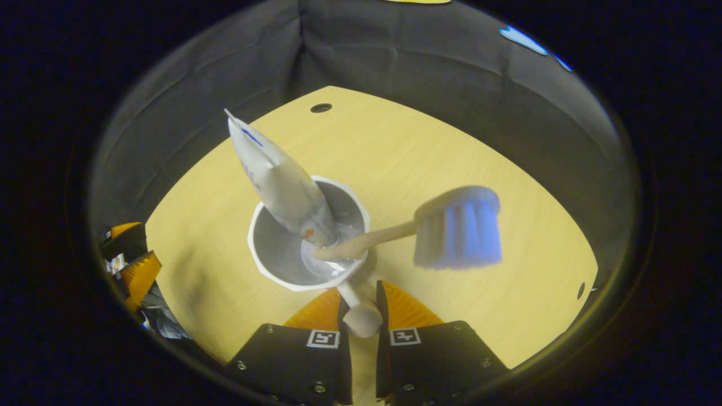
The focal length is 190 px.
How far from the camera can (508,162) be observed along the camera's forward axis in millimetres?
292

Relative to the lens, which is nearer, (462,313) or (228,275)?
(462,313)

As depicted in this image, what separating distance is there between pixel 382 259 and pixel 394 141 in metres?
0.239

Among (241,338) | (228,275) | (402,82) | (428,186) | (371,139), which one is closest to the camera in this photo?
(241,338)

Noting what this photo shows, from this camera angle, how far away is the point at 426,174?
10.58 inches

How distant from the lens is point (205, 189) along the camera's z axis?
29.0 cm

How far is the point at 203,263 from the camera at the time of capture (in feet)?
0.698

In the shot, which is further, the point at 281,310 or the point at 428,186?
the point at 428,186

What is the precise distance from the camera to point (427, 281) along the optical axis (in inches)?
7.66

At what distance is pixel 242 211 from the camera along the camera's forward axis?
253 mm

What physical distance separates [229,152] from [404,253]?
0.442 meters

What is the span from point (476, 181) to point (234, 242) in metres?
0.400

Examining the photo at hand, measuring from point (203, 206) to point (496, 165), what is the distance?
59.0cm

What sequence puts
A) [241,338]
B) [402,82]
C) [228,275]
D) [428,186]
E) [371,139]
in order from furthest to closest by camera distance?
[402,82], [371,139], [428,186], [228,275], [241,338]

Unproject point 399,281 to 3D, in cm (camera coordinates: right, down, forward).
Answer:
(4.9, 7.7, 19.6)

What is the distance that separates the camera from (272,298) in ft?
0.612

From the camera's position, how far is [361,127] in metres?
0.337

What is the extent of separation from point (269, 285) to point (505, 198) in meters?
0.393

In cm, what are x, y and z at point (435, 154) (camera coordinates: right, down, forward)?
(14.2, -13.3, 29.1)

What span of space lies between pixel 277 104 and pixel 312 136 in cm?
83.9

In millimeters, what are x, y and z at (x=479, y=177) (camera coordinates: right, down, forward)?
(218, -87, 268)

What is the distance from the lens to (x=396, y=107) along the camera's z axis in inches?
14.56

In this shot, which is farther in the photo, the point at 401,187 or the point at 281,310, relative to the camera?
the point at 401,187
